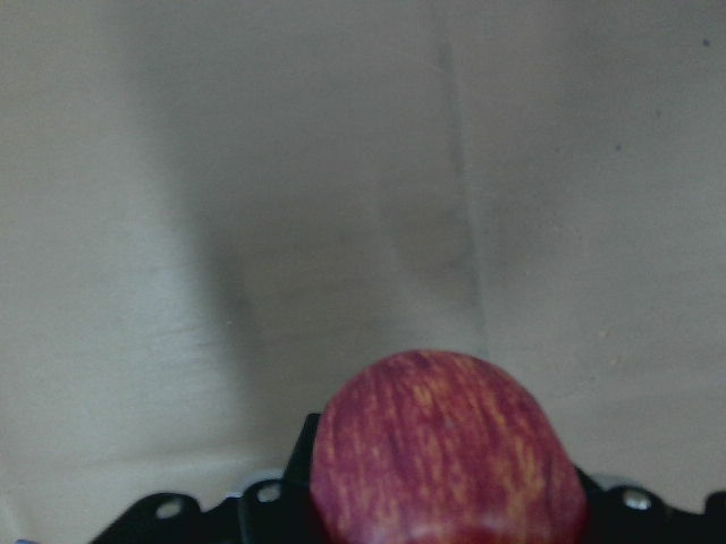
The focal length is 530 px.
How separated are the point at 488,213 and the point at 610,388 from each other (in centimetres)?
8.7

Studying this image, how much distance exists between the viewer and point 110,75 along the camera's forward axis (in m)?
0.182

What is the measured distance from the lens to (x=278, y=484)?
0.116 meters

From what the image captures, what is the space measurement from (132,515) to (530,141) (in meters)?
0.163

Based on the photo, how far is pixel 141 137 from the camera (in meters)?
0.187

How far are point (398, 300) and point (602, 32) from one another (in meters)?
0.116

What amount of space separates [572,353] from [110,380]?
18.3 cm

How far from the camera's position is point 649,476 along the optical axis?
0.218m

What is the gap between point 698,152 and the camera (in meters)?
0.186

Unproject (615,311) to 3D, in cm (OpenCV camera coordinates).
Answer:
(9.5, 1.4, 20.1)

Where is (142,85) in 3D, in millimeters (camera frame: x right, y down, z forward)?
(-78, -66, 182)

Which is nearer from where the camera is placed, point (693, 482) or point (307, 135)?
point (307, 135)

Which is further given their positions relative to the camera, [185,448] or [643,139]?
[185,448]

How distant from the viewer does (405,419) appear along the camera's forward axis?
0.355 ft

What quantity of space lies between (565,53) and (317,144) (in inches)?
3.56

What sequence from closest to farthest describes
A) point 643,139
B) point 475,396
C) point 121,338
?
point 475,396, point 643,139, point 121,338

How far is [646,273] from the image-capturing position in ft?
0.646

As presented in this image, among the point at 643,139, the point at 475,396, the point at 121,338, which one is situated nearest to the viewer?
the point at 475,396

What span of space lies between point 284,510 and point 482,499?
3.9 cm

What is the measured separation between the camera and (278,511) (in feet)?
0.346

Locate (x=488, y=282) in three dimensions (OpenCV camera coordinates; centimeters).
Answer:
(4.6, 0.3, 19.8)

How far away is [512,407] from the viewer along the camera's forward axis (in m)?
0.115
